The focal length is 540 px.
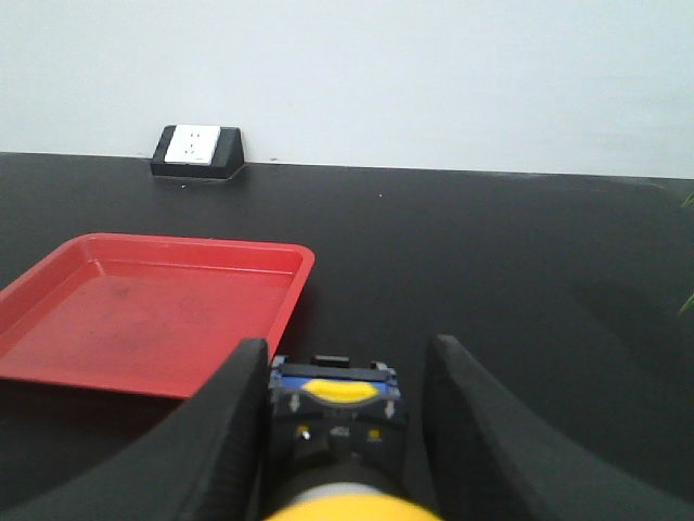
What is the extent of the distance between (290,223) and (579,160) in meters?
0.50

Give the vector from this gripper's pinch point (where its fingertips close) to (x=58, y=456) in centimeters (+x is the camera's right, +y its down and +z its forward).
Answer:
(-23.3, 14.1, 31.4)

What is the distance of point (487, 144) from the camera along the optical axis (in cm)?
92.9

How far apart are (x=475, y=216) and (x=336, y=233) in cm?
20.8

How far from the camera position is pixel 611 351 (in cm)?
52.5

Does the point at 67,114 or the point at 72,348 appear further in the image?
the point at 67,114

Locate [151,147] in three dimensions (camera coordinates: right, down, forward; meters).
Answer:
(-0.383, -0.187, 1.052)

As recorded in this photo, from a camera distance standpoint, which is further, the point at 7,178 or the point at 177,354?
the point at 7,178

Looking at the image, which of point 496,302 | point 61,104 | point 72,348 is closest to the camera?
point 72,348

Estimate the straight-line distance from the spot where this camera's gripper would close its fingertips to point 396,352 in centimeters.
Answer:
42.3

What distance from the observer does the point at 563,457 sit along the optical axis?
0.247ft

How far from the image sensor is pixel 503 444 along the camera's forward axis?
78 millimetres

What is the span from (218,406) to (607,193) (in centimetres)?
87.9

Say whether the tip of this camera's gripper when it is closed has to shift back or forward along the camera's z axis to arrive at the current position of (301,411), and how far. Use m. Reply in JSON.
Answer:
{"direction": "back", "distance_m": 0.035}

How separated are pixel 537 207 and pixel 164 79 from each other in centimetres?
68.3

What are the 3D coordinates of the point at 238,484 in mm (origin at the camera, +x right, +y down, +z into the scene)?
(-13, 29, 65)

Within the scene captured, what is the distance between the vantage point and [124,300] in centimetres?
62.1

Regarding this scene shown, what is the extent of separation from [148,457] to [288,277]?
58.4 cm

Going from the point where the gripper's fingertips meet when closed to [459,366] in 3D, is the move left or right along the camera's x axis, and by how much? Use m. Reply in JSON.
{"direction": "right", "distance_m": 0.022}

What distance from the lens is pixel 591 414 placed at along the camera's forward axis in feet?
1.50

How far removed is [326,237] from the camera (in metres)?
0.75

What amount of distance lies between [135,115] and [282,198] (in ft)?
1.22

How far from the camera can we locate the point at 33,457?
1.424 feet

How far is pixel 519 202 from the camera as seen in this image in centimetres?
82.9

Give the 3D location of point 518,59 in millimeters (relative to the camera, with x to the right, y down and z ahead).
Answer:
(269, -290, 851)

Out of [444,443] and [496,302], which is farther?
[496,302]

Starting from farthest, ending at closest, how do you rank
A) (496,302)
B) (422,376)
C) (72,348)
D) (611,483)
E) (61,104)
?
(61,104) → (496,302) → (72,348) → (422,376) → (611,483)
